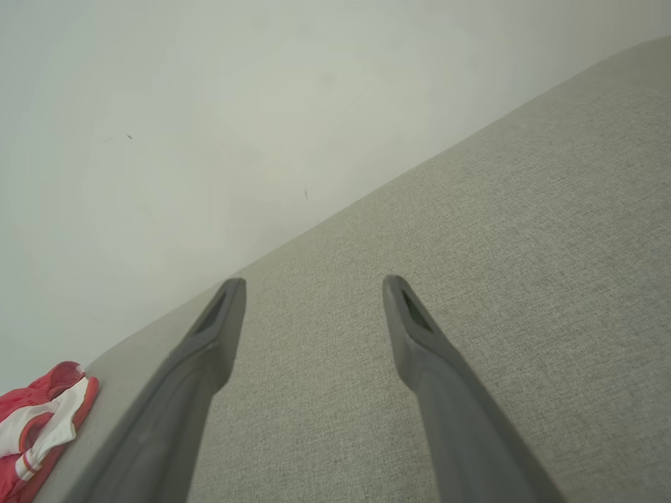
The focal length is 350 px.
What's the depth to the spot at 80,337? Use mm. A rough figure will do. 779 mm
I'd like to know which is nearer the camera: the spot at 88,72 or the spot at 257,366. the spot at 257,366
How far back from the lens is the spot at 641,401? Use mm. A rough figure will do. 134 mm
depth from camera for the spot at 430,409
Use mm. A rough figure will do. 72 mm
